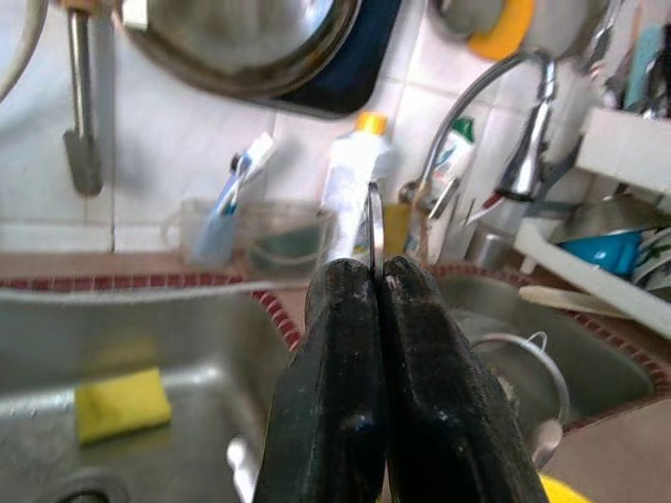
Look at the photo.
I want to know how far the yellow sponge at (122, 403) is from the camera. Around 482 millimetres
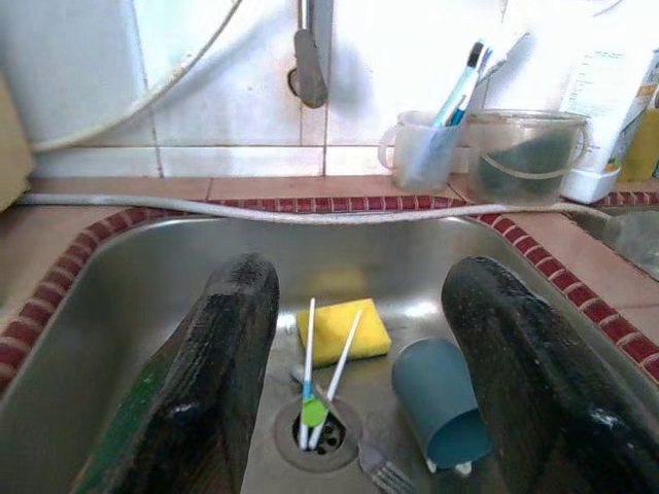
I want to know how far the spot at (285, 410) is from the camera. Around 400 millimetres
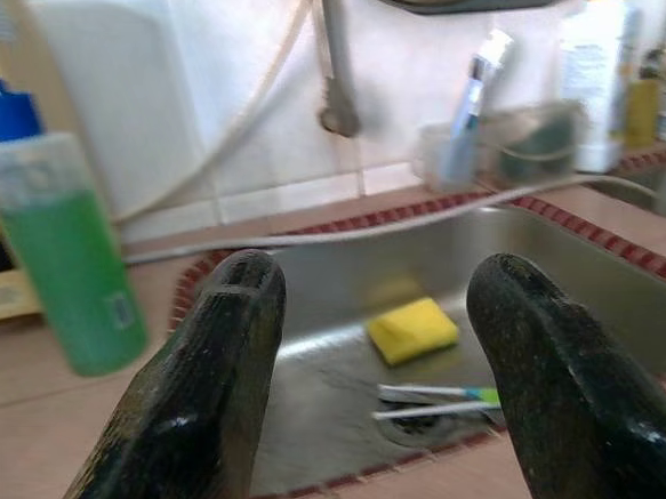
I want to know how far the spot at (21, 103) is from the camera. Around 284 millimetres
